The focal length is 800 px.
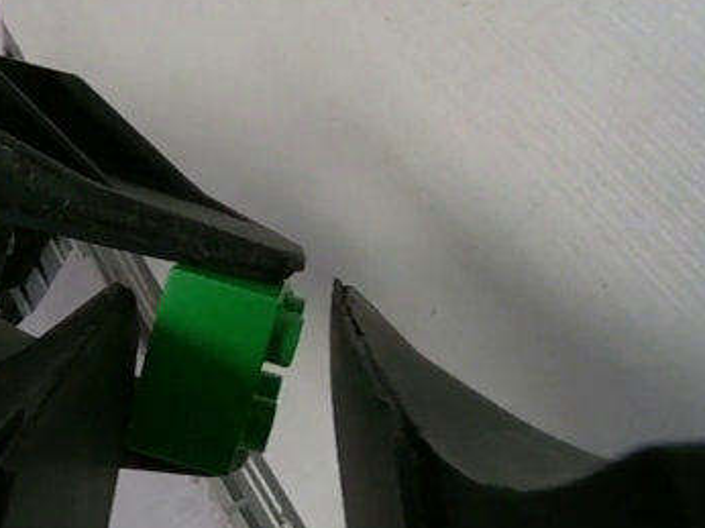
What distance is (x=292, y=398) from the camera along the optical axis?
1.297 feet

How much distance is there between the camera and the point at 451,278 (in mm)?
331

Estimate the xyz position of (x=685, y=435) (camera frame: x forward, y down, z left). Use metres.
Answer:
(0.284, 0.057, -0.111)

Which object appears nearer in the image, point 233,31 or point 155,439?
point 155,439

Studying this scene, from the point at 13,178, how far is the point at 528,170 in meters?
0.22

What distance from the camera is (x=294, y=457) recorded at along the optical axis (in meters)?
0.40

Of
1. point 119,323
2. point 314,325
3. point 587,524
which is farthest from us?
point 314,325

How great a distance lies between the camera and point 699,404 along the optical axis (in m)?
0.28

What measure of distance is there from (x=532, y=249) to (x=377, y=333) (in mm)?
201

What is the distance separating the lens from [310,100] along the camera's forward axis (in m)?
0.36

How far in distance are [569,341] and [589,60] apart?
10.1cm

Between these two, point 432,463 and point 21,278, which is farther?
point 21,278

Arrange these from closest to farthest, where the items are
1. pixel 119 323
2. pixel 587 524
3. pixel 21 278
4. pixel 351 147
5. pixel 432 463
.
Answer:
pixel 587 524 < pixel 432 463 < pixel 119 323 < pixel 351 147 < pixel 21 278

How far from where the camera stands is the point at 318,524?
1.302 feet

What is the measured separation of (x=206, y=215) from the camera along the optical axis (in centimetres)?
14.6

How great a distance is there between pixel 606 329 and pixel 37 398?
0.24m

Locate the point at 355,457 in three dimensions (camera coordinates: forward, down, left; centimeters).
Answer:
(9.8, 2.3, 0.0)

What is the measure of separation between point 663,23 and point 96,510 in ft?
0.78

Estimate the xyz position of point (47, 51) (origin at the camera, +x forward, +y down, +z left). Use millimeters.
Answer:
(492, -137, 197)

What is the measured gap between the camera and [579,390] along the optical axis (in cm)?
30.4

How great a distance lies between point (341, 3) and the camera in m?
0.34

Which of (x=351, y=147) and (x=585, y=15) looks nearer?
(x=585, y=15)

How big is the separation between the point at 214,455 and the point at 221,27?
301 millimetres
